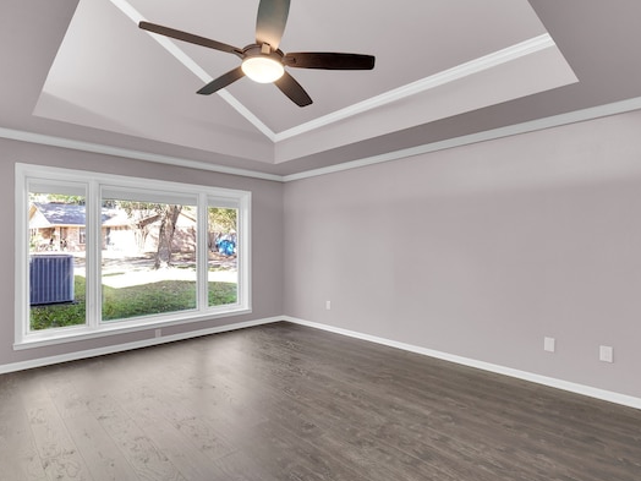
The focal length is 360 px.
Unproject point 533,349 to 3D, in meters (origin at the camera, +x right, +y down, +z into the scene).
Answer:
(2.05, 1.04, 3.46)

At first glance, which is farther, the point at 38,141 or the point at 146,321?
the point at 146,321

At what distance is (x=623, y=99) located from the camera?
116 inches

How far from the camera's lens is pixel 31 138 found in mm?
3741

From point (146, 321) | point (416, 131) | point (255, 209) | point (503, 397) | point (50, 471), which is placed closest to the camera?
point (50, 471)

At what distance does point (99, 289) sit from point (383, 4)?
4225 mm

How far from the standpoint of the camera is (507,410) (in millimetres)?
2860

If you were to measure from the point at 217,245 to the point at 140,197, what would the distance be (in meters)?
1.28

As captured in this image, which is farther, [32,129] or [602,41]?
[32,129]

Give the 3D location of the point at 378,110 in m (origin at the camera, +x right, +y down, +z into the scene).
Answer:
(0.62, -1.39, 3.86)

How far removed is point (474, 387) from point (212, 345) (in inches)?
121

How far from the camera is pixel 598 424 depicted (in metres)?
2.65

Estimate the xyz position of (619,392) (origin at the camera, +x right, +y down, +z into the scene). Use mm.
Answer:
(2481, 1258, 2997)

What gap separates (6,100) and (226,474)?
3314mm

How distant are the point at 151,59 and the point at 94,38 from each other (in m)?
0.49

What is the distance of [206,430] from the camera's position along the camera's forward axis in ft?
8.32

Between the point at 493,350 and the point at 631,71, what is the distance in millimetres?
2647

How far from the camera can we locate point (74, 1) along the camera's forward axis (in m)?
1.81

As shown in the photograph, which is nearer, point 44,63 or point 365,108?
point 44,63

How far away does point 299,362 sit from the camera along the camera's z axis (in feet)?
13.0

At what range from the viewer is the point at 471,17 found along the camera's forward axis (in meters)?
2.65

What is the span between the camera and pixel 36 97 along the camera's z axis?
290 cm

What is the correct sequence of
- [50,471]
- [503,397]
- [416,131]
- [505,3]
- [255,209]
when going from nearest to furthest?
[50,471] < [505,3] < [503,397] < [416,131] < [255,209]
